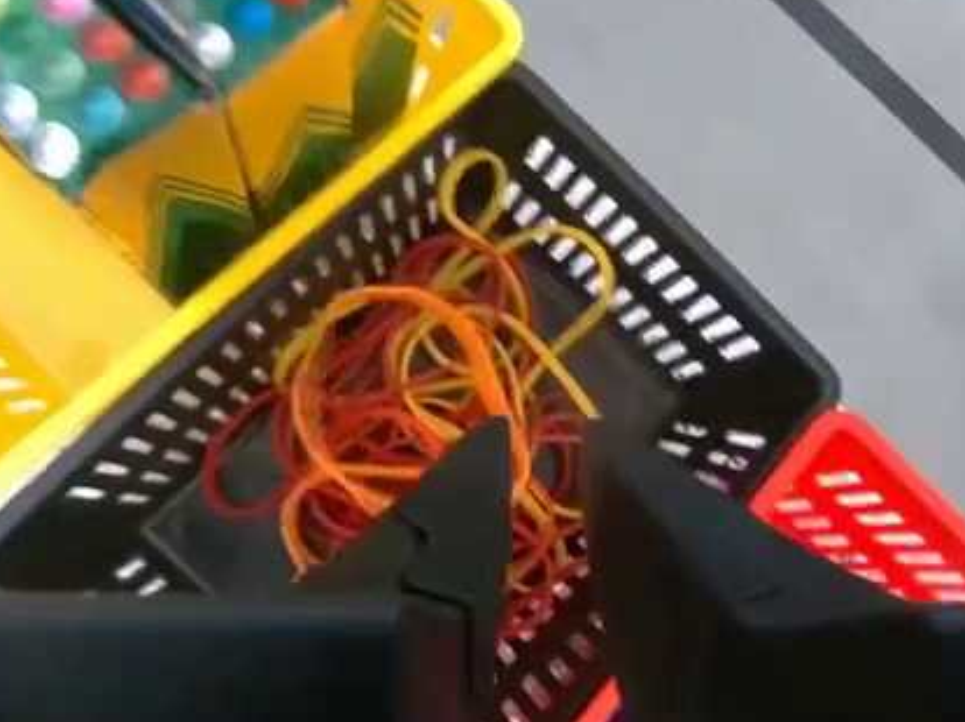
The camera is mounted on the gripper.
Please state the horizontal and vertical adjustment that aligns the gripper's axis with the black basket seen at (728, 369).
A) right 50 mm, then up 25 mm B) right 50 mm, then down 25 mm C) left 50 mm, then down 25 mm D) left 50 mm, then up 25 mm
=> B
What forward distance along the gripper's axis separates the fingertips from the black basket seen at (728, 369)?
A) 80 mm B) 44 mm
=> A
